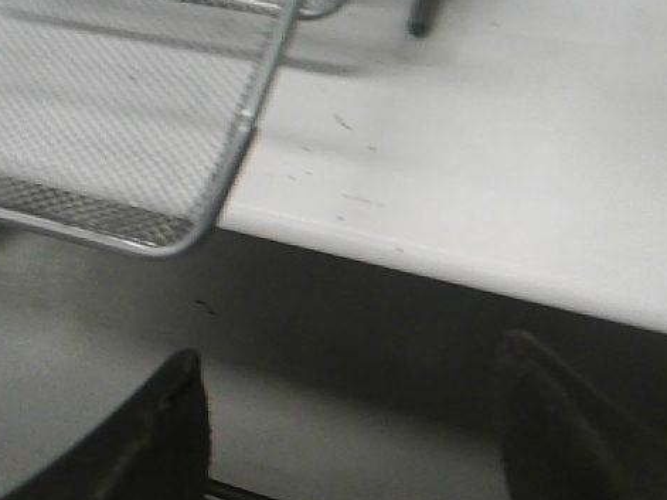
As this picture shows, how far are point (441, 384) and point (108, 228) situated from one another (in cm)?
83.8

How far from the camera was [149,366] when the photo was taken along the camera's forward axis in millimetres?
1123

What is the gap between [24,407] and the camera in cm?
114.3

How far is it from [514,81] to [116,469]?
0.289 meters

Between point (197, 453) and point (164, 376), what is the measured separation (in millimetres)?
12

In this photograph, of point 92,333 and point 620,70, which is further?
point 92,333

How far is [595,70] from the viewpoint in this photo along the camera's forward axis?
32.0 centimetres

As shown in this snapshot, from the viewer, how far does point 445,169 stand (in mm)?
321

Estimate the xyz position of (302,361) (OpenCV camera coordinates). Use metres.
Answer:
(-0.047, 0.169, 1.073)

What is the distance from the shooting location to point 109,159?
0.355 m

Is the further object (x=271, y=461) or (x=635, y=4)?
(x=271, y=461)

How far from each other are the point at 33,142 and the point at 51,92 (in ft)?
0.096

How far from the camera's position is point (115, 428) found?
8.8 centimetres

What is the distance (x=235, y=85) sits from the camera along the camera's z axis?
0.354 meters

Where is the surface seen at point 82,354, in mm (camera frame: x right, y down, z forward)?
(-404, 168, 1151)

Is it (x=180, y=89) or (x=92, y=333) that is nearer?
(x=180, y=89)

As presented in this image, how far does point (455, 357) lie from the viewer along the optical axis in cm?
103.3

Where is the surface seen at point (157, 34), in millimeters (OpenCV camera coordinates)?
(-94, -116, 371)

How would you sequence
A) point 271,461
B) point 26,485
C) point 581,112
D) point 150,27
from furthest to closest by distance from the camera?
point 271,461 → point 150,27 → point 581,112 → point 26,485

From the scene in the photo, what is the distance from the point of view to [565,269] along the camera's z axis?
11.83 inches

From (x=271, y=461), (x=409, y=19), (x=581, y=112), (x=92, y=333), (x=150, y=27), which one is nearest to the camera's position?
(x=581, y=112)

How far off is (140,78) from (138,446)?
1.029 ft

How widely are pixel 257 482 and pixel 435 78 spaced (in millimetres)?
835
